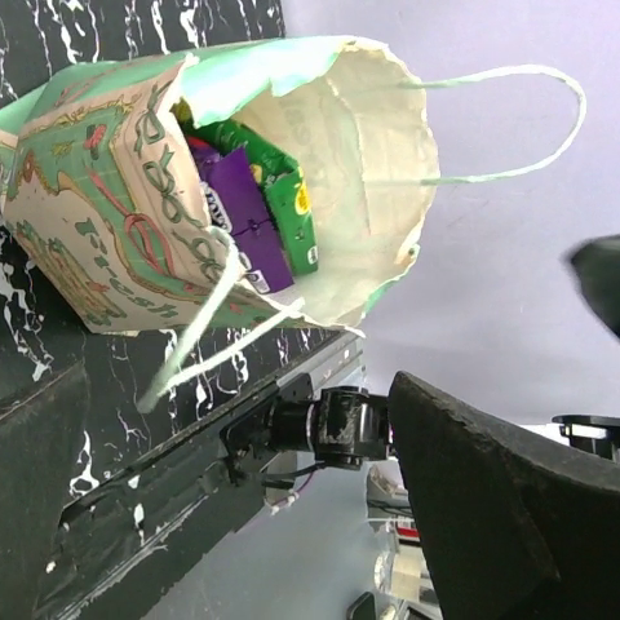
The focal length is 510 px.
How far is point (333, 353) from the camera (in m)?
0.78
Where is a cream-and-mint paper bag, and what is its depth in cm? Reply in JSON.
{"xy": [93, 168], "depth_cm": 22.4}
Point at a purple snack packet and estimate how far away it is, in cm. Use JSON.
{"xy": [234, 199], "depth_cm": 32.2}
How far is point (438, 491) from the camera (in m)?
0.11
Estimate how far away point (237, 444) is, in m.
0.55
